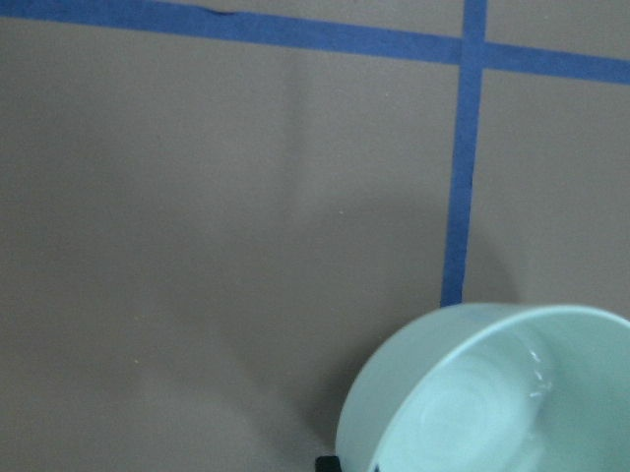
[request] Who's farther from the camera here, point (x=518, y=283) or point (x=376, y=431)?
A: point (x=376, y=431) B: point (x=518, y=283)
[reply] B
[request] Between point (x=127, y=65) and point (x=537, y=182), which is at greater depth?
A: point (x=537, y=182) B: point (x=127, y=65)
[reply] A
[request] Can you tell how far point (x=82, y=359) is from the camera?
A: 3 in B: 4 in C: 6 in D: 9 in
[reply] C
[request] Judge whether point (x=177, y=74) lies more than 2.6 in away from the camera.
A: Yes B: No
[reply] A
[request] Tell me the distance from the camera to point (x=467, y=81).
A: 3 in B: 1 in C: 7 in
[reply] C
[request] What is the Euclidean distance between point (x=537, y=182) and point (x=127, y=65)?
A: 4 in B: 6 in C: 21 in D: 11 in
[reply] B
